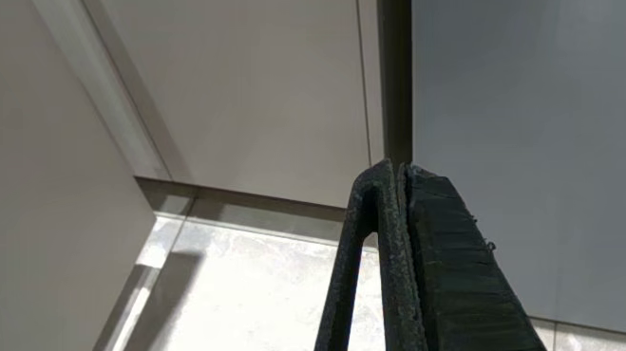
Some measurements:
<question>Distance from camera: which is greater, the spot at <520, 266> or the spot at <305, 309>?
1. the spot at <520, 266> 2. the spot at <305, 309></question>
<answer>2</answer>
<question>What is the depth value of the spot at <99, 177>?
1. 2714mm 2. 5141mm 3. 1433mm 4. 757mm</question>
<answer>4</answer>
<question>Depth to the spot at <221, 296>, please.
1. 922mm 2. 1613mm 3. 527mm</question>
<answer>1</answer>
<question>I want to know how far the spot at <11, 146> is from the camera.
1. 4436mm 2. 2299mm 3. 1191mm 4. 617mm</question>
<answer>4</answer>
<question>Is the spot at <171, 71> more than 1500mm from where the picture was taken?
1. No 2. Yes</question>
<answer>1</answer>
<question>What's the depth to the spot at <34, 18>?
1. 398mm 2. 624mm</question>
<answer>2</answer>
